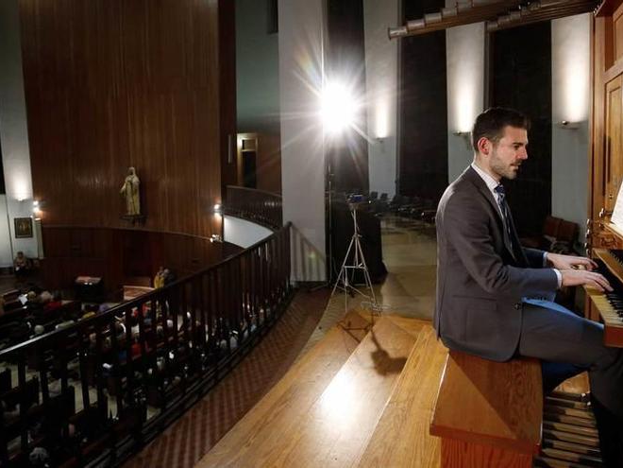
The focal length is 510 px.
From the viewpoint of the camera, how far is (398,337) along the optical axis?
426 centimetres

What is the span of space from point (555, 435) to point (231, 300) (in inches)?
130

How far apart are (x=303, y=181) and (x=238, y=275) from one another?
265cm

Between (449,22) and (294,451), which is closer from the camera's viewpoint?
(294,451)

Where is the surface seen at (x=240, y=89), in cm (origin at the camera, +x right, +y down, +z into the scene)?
(-252, -511, 1787)

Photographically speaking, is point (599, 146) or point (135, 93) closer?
point (599, 146)

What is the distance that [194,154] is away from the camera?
13539 mm

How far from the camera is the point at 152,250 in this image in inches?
621

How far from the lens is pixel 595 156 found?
3.76 m

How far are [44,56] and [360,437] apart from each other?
17560 millimetres

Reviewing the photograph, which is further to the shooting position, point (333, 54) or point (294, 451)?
point (333, 54)

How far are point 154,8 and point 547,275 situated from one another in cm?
1445

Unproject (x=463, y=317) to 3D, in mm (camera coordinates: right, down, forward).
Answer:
(720, 395, 2408)

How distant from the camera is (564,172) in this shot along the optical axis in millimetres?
8172

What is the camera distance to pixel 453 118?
36.1 feet

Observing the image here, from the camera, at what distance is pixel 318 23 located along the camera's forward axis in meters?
7.31

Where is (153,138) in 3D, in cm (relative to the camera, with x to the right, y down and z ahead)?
(-454, -273, 1447)

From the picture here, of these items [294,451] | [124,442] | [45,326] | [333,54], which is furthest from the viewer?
[333,54]

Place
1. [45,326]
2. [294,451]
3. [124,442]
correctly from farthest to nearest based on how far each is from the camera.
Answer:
[45,326] > [124,442] > [294,451]

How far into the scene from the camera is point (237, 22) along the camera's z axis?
17513 mm

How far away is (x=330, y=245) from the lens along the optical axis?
24.8ft

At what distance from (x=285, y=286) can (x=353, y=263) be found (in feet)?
4.33

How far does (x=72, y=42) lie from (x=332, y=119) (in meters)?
12.1
